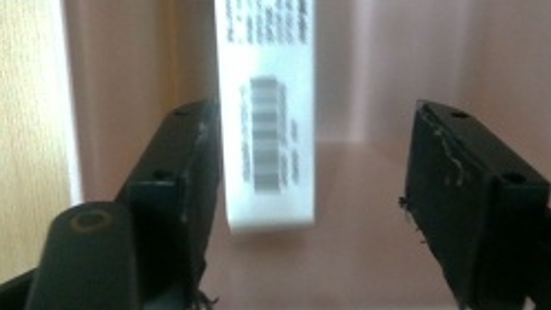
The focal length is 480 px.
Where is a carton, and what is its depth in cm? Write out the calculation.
Pixel: (268, 40)
Opposite edges: (217, 42), (313, 42)
Apparent size = 313 − 217 = 96 px
Actual size ≈ 2.8 cm
Distance from the camera = focal length × actual size / apparent size = 480 × 2.8 / 96 = 14.0 cm
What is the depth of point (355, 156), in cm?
24.6
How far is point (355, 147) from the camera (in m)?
0.249
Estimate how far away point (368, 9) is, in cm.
23.1
